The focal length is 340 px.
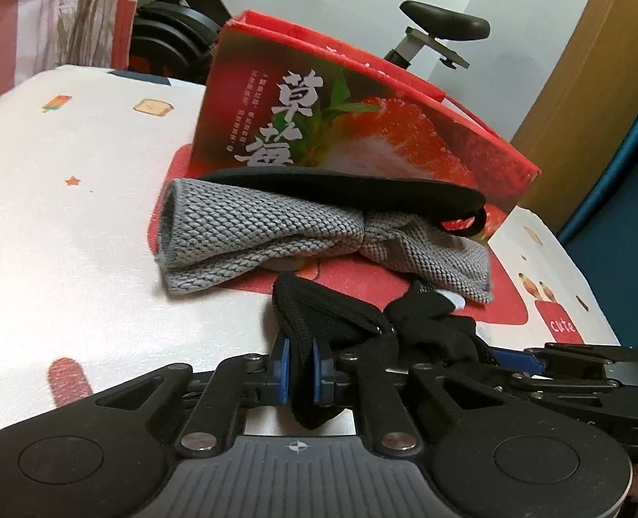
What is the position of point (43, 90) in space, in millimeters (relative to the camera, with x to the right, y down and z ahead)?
(-317, -199, 258)

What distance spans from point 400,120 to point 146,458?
0.241m

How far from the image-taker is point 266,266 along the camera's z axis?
0.210 metres

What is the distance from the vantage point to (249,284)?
0.649 feet

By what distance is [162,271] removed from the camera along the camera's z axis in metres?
0.177

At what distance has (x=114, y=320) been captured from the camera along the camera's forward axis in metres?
0.143

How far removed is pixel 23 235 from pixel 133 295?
8.6 cm

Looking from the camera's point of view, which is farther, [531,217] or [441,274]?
[531,217]

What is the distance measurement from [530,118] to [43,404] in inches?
34.66

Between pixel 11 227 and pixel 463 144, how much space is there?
32.8 cm

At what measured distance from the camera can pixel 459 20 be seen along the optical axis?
62.1 centimetres

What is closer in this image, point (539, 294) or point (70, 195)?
point (70, 195)

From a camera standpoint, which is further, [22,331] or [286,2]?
[286,2]

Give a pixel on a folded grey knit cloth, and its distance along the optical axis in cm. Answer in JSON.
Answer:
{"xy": [260, 237], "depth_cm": 17.7}

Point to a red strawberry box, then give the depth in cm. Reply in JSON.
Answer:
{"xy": [350, 124], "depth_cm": 22.4}

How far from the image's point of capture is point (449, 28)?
0.645 metres

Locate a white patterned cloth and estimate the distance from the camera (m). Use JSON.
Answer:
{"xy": [56, 210], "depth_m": 0.168}

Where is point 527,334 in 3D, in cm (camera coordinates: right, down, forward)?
(21.6, 7.6, 29.5)

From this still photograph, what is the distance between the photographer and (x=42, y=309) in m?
0.125

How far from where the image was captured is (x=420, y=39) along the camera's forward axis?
0.714 metres
